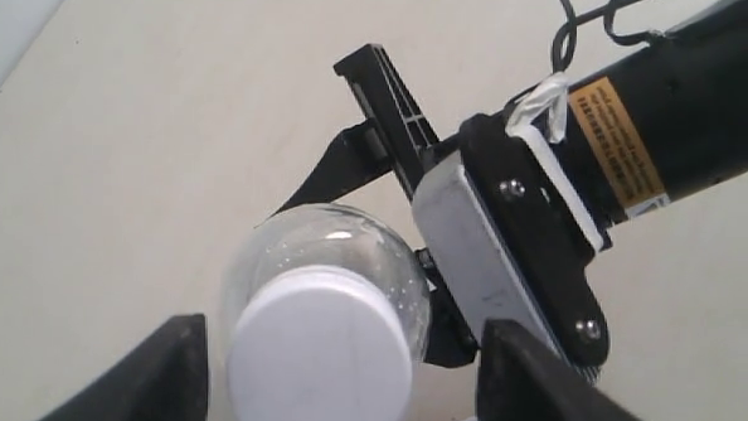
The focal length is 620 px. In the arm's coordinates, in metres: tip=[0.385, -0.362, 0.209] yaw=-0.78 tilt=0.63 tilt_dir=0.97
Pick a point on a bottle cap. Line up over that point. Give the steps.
Bottle cap: at (319, 383)
Spot straight below the gripper: (354, 363)
Gap right in the picture: about -0.007 m
Gap up in the picture: about -0.004 m
Picture right, in the arm's axes = (cos(yaw), sin(yaw)) = (cos(-0.78), sin(-0.78)) = (0.711, -0.703)
Picture up, in the arm's axes = (-sin(yaw), cos(yaw)) = (0.703, 0.711)
Move = gap right * picture right + gap up * picture up = -0.007 * (0.711, -0.703) + (-0.004) * (0.703, 0.711) = (-0.008, 0.002) m
Target = tip + move = (0.385, -0.362) + (-0.008, 0.002) = (0.377, -0.360) m
Distance to move = sqrt((-0.008)^2 + 0.002^2) = 0.008 m
Already lined up (within 0.02 m)? 0.008 < 0.02, so yes
